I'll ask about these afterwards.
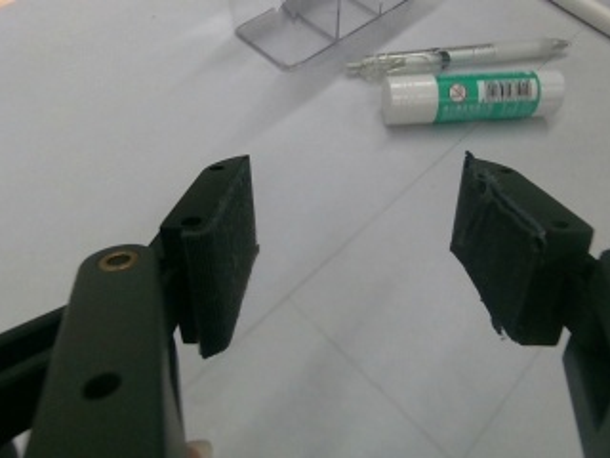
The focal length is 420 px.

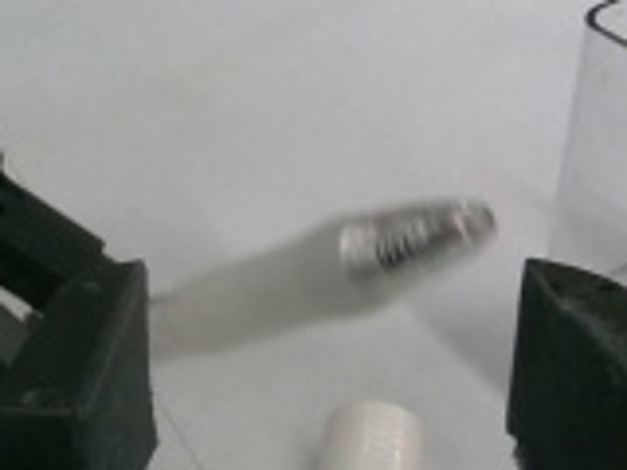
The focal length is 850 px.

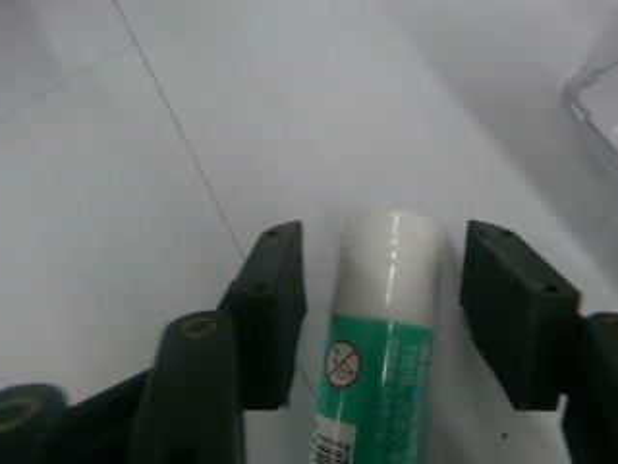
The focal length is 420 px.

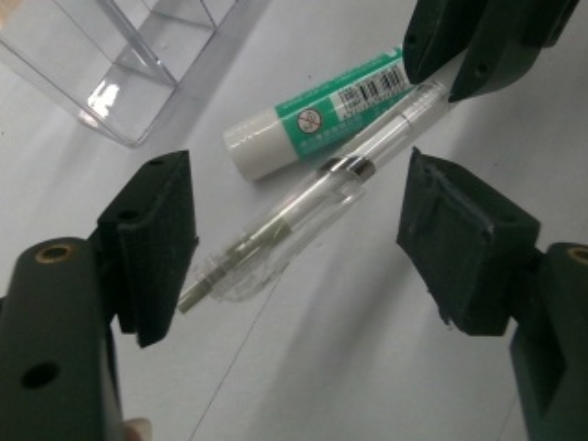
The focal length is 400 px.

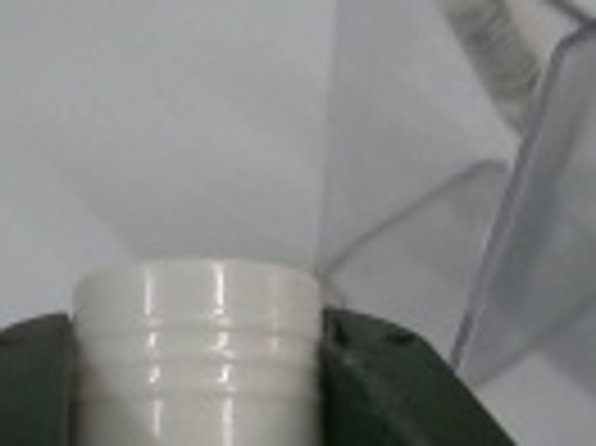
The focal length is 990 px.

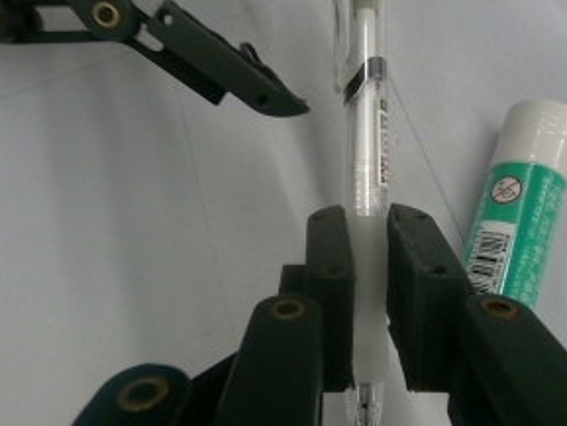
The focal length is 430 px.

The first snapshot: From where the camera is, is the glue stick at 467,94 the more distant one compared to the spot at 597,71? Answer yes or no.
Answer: no
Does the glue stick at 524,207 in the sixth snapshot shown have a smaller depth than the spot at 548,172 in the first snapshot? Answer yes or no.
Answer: yes
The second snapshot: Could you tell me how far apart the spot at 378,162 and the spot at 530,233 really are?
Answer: 63 mm
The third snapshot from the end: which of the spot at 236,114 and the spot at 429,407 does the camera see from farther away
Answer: the spot at 236,114
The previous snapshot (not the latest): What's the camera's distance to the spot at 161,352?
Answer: 80 mm
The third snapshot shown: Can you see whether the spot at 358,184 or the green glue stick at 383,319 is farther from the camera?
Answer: the spot at 358,184
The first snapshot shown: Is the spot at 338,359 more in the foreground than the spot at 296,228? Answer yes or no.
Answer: yes
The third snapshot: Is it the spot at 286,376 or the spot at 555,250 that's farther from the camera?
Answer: the spot at 555,250
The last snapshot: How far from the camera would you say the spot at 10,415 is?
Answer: 171 mm
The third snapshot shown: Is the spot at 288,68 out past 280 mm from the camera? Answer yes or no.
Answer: no
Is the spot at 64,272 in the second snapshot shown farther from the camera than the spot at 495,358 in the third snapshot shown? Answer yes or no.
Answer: yes
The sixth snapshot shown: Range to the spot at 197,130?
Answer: 193 mm
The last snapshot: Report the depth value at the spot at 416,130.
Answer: 169 mm
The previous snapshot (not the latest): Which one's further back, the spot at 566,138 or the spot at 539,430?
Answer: the spot at 539,430
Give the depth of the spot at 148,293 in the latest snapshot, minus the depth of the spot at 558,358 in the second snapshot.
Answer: 85 mm
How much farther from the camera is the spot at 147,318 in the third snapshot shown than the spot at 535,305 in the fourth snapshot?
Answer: 54 mm
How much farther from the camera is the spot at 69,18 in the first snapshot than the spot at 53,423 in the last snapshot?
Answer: 124 mm
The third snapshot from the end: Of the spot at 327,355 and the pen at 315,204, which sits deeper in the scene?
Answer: the spot at 327,355
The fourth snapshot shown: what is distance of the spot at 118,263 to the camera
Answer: 81 mm
